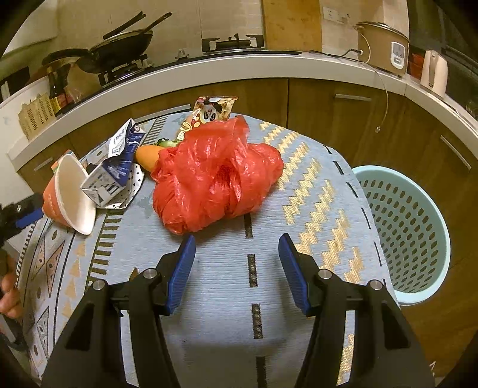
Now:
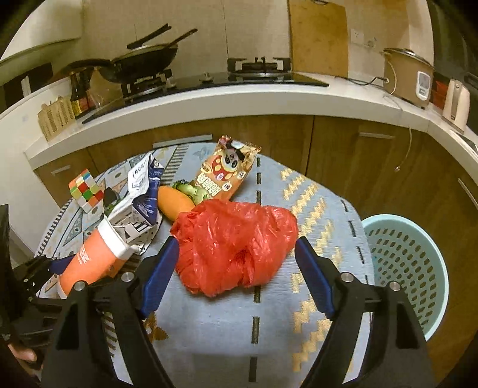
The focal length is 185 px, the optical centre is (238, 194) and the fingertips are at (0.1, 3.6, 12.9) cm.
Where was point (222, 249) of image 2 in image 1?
[204, 166]
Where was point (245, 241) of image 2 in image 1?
[228, 153]
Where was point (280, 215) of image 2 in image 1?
[262, 149]
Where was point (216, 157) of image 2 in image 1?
[194, 115]
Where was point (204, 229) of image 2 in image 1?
[185, 154]
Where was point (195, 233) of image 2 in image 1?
[175, 162]
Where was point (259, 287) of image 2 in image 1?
[249, 220]
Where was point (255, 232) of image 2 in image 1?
[237, 145]
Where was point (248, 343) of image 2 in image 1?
[246, 287]
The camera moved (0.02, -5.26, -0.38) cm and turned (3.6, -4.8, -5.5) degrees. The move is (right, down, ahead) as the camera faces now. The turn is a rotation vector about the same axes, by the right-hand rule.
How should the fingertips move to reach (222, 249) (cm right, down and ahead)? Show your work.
In image 1: (204, 166)
Lens distortion: small
With the camera's turn undone = (204, 166) rotated by (-3.6, 4.8, 5.5) degrees = (222, 176)
Shift in y = 176 - 249 = -73 px
Pixels from centre = 176 - 194 = -18 px
Depth = (focal length · move down - pixels from centre · move ahead) / shift = (185 · (-5.26) - (-18) · (-0.38)) / (-73) = (-973.1 - 6.84) / (-73) = -979.94 / (-73) = 13.4 cm
Right of the camera ≈ -1.2 cm
Down from the camera ≈ 4.2 cm
Offset = (right, down, depth) - fingertips = (-1.2, 4.2, 13.4) - (0.1, 3.6, 12.9) = (-1.3, 0.6, 0.5) cm
Between the fingers? yes
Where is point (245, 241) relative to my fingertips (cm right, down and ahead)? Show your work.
In image 1: (228, 153)
Lens distortion: small
With the camera's turn undone = (228, 153) rotated by (-3.6, 4.8, 5.5) degrees = (247, 165)
Shift in y = 165 - 241 = -76 px
Pixels from centre = 165 - 194 = -29 px
Depth = (focal length · move down - pixels from centre · move ahead) / shift = (185 · (-5.26) - (-29) · (-0.38)) / (-76) = (-973.1 - 11.02) / (-76) = -984.12 / (-76) = 12.9 cm
Right of the camera = (x - centre x) · depth / focal length = (245 - 238) · 12.9 / 185 = 0.5 cm
Down from the camera = (y - centre y) · depth / focal length = (241 - 194) · 12.9 / 185 = 3.3 cm
Offset = (right, down, depth) - fingertips = (0.5, 3.3, 12.9) - (0.1, 3.6, 12.9) = (0.4, -0.3, 0.0) cm
Between the fingers? yes
